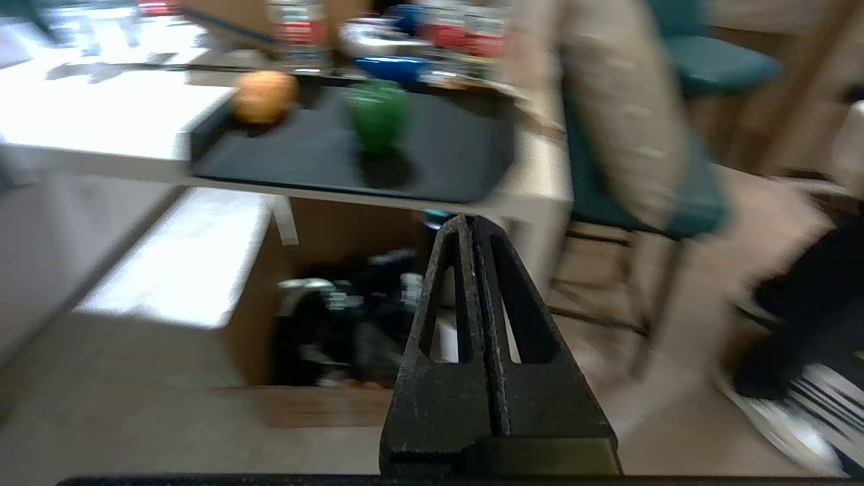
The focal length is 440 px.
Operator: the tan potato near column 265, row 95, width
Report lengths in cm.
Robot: 8.7
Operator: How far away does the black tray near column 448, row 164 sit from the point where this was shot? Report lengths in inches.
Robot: 21.2
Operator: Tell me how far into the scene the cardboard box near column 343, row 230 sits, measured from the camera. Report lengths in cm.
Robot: 129.7
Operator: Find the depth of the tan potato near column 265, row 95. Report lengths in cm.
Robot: 59.7
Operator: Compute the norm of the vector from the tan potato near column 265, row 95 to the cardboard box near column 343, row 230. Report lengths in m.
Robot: 0.720
